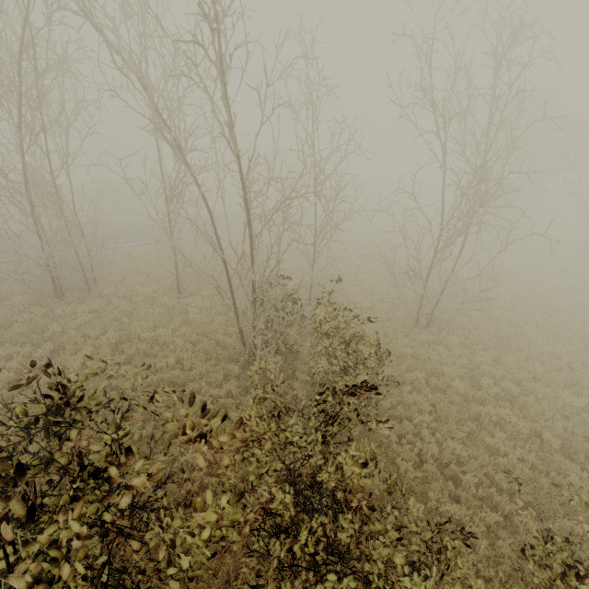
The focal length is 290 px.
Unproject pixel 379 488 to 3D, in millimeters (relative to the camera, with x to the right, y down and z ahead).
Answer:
(1969, 4481, 6812)

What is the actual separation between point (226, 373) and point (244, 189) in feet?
19.4

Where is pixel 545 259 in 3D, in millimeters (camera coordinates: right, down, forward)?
(19652, -2777, 23078)

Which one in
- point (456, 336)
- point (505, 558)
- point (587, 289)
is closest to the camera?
point (505, 558)

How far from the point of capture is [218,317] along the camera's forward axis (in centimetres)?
1277

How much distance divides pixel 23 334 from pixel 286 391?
33.5 feet

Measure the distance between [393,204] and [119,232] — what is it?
34.2 m

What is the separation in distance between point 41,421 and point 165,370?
25.4ft

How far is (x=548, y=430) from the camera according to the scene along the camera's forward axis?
332 inches

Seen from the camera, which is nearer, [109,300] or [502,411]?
[502,411]

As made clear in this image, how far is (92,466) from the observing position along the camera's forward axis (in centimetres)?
262

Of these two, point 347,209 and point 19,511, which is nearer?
point 19,511

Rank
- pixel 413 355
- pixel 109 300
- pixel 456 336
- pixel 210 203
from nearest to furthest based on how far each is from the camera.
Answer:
1. pixel 413 355
2. pixel 456 336
3. pixel 109 300
4. pixel 210 203

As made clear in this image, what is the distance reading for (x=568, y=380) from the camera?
10.2 meters

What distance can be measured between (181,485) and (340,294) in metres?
11.0

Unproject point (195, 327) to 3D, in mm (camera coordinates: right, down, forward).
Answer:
(-4094, 1352, 12188)

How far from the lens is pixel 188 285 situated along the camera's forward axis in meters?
14.1

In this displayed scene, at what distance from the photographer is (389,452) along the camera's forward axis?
7516 mm

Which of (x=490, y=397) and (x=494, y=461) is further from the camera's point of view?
(x=490, y=397)

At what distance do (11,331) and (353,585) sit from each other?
46.1 ft

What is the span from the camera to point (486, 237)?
25891mm

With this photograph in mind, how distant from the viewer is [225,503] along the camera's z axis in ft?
7.06
